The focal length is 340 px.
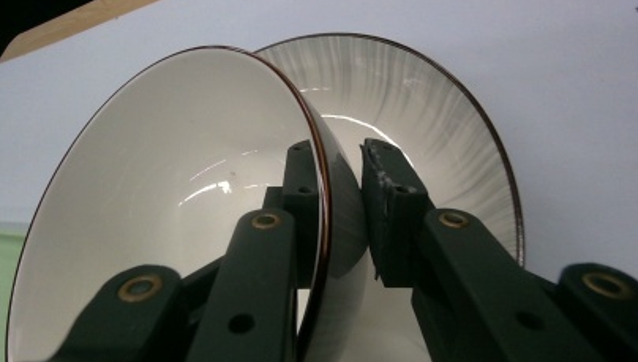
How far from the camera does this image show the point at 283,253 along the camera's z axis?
0.064 metres

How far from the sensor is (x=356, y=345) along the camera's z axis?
0.120 meters

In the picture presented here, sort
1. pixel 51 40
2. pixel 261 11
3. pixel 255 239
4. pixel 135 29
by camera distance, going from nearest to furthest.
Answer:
pixel 255 239
pixel 261 11
pixel 135 29
pixel 51 40

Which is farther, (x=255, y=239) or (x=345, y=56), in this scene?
(x=345, y=56)

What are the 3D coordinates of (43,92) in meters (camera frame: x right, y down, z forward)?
(-0.300, -0.096, 0.373)

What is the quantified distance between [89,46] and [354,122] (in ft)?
1.164

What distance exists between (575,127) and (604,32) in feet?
0.137

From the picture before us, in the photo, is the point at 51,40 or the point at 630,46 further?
the point at 51,40

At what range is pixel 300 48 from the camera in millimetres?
159

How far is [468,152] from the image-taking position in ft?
0.372

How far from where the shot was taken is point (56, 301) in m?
0.116

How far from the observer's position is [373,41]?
0.138 m

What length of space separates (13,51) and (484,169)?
0.748m

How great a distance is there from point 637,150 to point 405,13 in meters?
0.119

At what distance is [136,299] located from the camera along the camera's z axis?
0.184 ft

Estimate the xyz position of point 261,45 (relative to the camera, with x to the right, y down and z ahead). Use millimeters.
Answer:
(-38, -89, 225)

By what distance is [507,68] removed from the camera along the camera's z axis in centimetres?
14.1

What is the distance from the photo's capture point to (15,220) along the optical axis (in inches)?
11.27

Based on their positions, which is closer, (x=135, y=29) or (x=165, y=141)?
(x=165, y=141)

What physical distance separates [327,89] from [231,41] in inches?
4.68

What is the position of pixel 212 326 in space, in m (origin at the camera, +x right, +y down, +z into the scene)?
(-0.015, 0.021, 0.050)

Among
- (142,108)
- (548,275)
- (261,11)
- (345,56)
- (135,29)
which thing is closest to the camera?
(548,275)

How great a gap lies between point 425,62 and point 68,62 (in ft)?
1.346
